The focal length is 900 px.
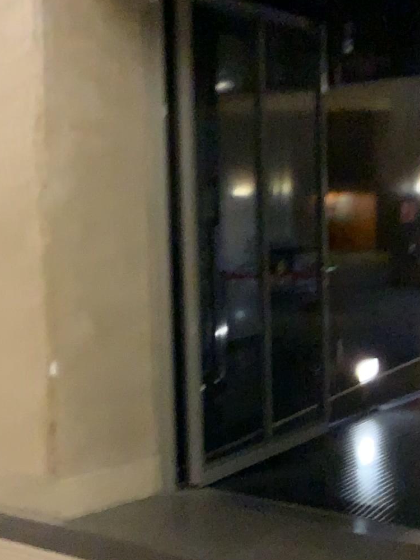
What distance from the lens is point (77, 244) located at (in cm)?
415

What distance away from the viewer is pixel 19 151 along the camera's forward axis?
407 centimetres

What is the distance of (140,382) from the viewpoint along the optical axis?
4.48 metres

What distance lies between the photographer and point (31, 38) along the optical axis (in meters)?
3.97

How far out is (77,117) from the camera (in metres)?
4.10

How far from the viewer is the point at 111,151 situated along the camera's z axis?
4.26 metres

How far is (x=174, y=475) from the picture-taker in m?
4.62

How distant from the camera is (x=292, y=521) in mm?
4085

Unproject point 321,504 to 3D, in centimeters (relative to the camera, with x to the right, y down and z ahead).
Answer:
(54, 108, 433)

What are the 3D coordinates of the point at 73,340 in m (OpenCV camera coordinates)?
(-0.63, 0.28, 4.17)

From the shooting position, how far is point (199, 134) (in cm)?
454
